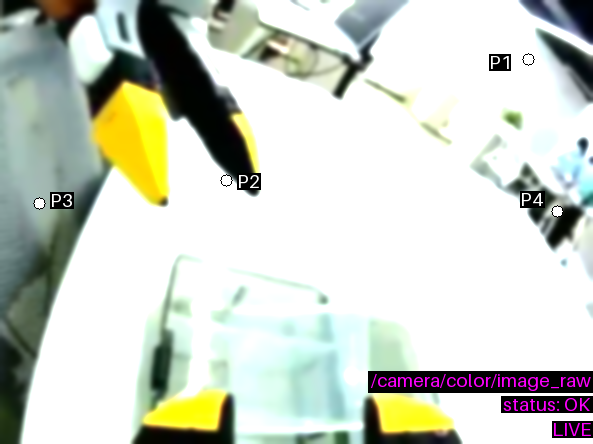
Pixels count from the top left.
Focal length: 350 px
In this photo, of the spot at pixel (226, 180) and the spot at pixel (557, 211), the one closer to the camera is the spot at pixel (226, 180).
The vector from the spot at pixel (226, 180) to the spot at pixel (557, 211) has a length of 422.8cm.
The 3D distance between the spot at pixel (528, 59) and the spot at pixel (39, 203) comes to 633.6cm.
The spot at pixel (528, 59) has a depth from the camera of 429.9cm.
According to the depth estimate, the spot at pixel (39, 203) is 21.5cm from the camera.
